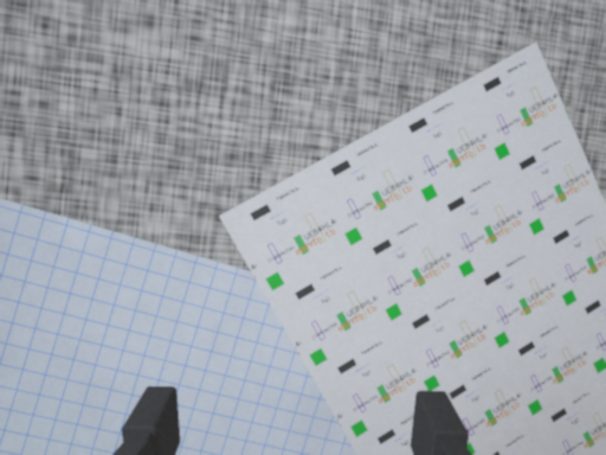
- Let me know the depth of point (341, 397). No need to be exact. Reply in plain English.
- Somewhere near 22 cm.
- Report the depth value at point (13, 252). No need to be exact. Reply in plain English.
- I'd say 19 cm.
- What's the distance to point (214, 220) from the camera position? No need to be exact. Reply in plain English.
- That's 21 cm.
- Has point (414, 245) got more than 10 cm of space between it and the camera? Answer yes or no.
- yes
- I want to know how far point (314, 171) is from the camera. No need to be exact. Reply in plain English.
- I'd estimate 21 cm.
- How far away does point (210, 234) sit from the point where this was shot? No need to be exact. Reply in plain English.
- Point (210, 234) sits about 21 cm away.
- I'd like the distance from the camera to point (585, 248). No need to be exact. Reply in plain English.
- Depth: 24 cm.
